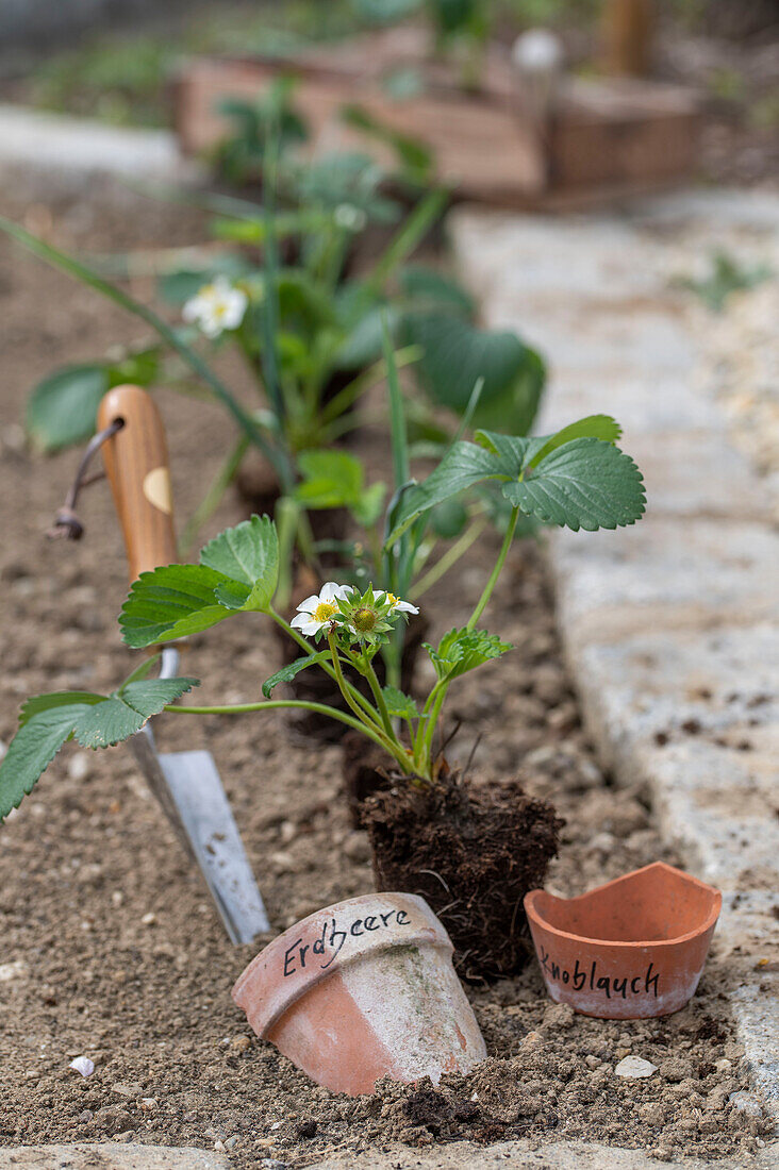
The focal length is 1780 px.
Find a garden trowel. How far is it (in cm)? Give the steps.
Position in the image: (172, 770)
Endpoints: (120, 386), (233, 938)
Span in pixels = √((233 - 120)² + (938 - 386)²) = 563 px
Real span ≈ 26.0 cm
Depth = focal length · real span / span in pixels = 1780 · 26.0 / 563 = 82.2 cm
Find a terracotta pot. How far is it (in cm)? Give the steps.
Position in the image: (362, 995)
Endpoints: (243, 973), (473, 1014)
Span in pixels = √((473 - 243)² + (1014 - 973)²) = 234 px
Real span ≈ 9.3 cm
Depth = focal length · real span / span in pixels = 1780 · 9.3 / 234 = 70.7 cm
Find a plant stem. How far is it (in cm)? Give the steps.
Position in the image: (289, 703)
Endpoints: (163, 708), (407, 759)
Span in pixels = √((407 - 163)² + (759 - 708)²) = 249 px
Real span ≈ 10.0 cm
Depth = focal length · real span / span in pixels = 1780 · 10.0 / 249 = 71.5 cm
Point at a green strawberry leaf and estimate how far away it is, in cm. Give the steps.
Position in the image: (539, 478)
Endpoints: (405, 487), (640, 472)
Span in pixels = √((640 - 405)² + (487 - 472)²) = 235 px
Real span ≈ 9.5 cm
Depth = focal length · real span / span in pixels = 1780 · 9.5 / 235 = 72.0 cm
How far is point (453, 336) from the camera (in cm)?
103.3
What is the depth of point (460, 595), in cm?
114.3
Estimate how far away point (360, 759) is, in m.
0.87
